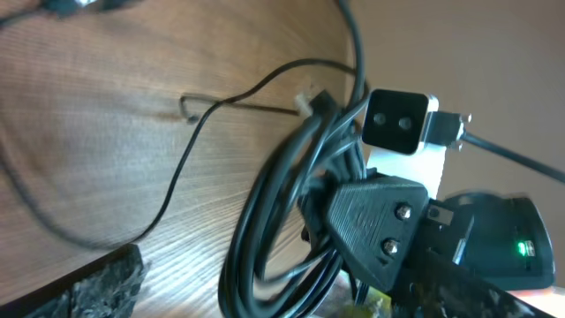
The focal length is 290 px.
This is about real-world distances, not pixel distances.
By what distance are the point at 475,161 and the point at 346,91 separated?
37.3 cm

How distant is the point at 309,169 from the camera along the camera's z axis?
0.121 m

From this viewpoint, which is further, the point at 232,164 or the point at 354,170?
the point at 232,164

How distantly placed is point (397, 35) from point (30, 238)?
81.1 cm

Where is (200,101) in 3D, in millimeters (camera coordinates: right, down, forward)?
(-91, -65, 315)

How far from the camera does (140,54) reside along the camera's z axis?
0.806 feet

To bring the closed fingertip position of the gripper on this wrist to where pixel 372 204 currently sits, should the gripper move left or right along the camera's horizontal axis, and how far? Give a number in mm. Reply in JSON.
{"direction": "right", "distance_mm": 45}

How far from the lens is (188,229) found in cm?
31.6

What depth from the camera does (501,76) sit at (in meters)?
0.654

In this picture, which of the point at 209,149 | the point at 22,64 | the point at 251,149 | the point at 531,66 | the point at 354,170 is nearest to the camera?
the point at 354,170

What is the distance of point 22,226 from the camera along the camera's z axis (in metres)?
0.183

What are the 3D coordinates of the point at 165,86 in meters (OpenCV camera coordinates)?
(-0.112, -0.070, 0.272)

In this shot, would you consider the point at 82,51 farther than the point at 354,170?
Yes

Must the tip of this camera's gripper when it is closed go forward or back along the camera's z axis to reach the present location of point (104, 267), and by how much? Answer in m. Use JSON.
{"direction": "back", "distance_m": 0.020}

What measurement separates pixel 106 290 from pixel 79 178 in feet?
0.561

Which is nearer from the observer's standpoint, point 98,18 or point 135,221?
point 98,18

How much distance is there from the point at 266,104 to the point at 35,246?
31.9 cm

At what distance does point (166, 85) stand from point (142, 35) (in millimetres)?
46

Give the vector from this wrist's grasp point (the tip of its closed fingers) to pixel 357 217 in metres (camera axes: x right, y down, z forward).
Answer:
(0.036, -0.006, 0.042)

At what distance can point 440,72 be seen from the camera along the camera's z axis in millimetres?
705

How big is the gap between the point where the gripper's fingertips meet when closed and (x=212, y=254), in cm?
28.8

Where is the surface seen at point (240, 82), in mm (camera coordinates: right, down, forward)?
(-56, -101, 377)

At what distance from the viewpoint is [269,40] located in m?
0.430

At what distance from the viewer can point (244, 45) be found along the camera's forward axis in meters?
0.375

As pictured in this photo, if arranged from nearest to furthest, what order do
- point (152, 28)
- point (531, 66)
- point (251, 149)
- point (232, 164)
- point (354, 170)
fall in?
point (354, 170), point (152, 28), point (232, 164), point (251, 149), point (531, 66)

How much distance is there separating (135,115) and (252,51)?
204 mm

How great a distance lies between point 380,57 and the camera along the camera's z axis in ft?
2.500
